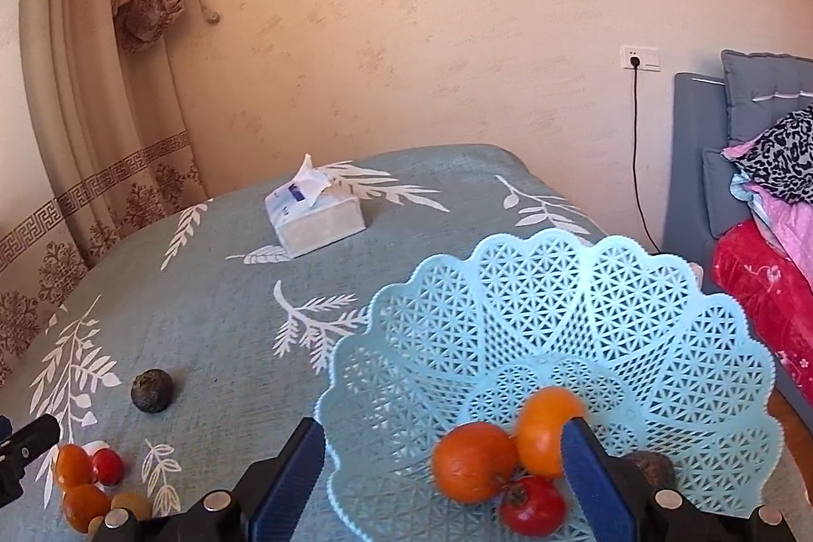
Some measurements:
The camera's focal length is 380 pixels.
is the basket @ (617, 325) left or right of the orange fruit @ (476, 460) in this picture?
Answer:
Right
Compared to the dark fruit @ (151, 392), is the basket @ (617, 325) more to the left or to the right in this photo?
Answer:
Right
If the dark fruit @ (151, 392) stays put, does the orange fruit @ (476, 460) need a nudge closer to the camera or farther from the camera to meet it?
Answer:
Farther
Is the 2 cm opening of the gripper wide enough for the orange fruit @ (476, 460)?
Answer:
No
On the screen, to get to the orange fruit @ (476, 460), which vertical direction does the basket @ (617, 325) need to take?
Answer:
Down
